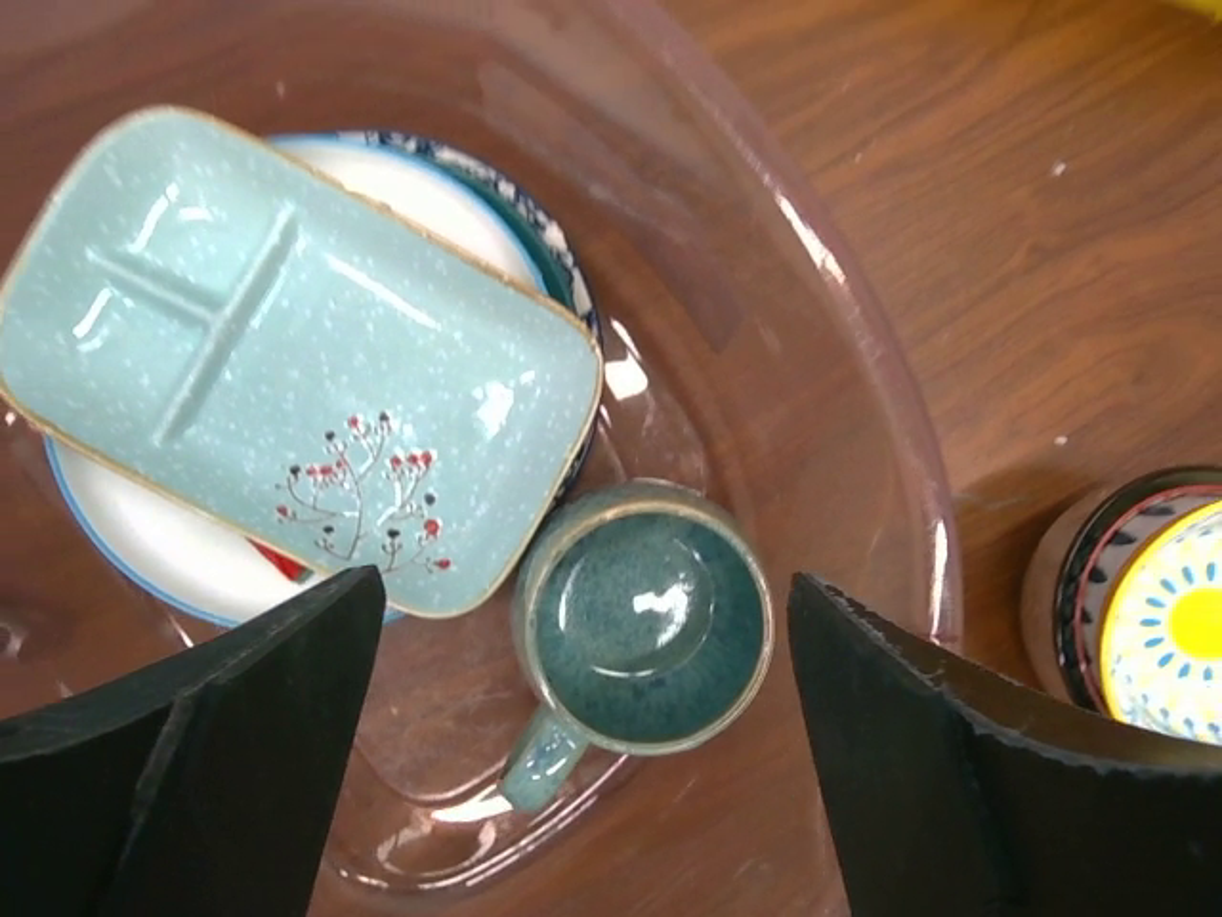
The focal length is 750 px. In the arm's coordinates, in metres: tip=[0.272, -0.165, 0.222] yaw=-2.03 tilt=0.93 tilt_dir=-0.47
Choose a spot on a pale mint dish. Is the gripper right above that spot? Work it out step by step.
Pale mint dish: pixel (231, 329)
Where the gripper would land: (593, 554)
Gap right in the image: about -0.144 m
Gap up in the image: about 0.090 m
Image right, in the arm's axes = (cos(yaw), sin(yaw)) = (cos(-2.03), sin(-2.03)) = (-0.443, -0.896)
Image up, in the arm's axes = (-sin(yaw), cos(yaw)) = (0.896, -0.443)
Move = gap right * image right + gap up * image up = -0.144 * (-0.443, -0.896) + 0.090 * (0.896, -0.443) = (0.144, 0.089) m
Goal = tip + move = (0.272, -0.165) + (0.144, 0.089) = (0.416, -0.076) m
Length of the move = sqrt(0.144^2 + 0.089^2) = 0.169 m
Lined up (within 0.02 m)? 0.169 >= 0.02, so no
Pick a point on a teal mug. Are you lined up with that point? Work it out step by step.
Teal mug: pixel (642, 602)
Where the gripper would land: (593, 554)
Gap right in the image: about 0.022 m
Gap up in the image: about -0.022 m
Image right, in the arm's axes = (cos(yaw), sin(yaw)) = (cos(-2.03), sin(-2.03)) = (-0.443, -0.896)
Image up, in the arm's axes = (-sin(yaw), cos(yaw)) = (0.896, -0.443)
Move = gap right * image right + gap up * image up = 0.022 * (-0.443, -0.896) + (-0.022) * (0.896, -0.443) = (-0.029, -0.010) m
Goal = tip + move = (0.272, -0.165) + (-0.029, -0.010) = (0.243, -0.175) m
Length of the move = sqrt((-0.029)^2 + (-0.010)^2) = 0.031 m
Lined up (within 0.02 m)? 0.031 >= 0.02, so no
